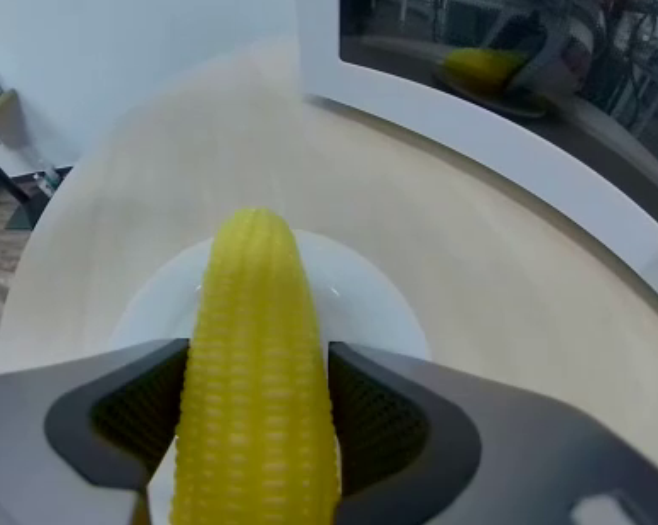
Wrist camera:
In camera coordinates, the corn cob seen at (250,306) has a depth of 3.7 inches.
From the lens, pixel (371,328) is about 4.9 inches away.
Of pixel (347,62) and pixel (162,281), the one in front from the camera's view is pixel (162,281).
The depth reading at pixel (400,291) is 5.8 inches.
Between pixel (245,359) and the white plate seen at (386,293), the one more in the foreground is pixel (245,359).
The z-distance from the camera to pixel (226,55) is 13.3 inches.
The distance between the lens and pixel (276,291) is 3.9 inches.
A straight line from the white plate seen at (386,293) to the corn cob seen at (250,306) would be 2.8 inches long.
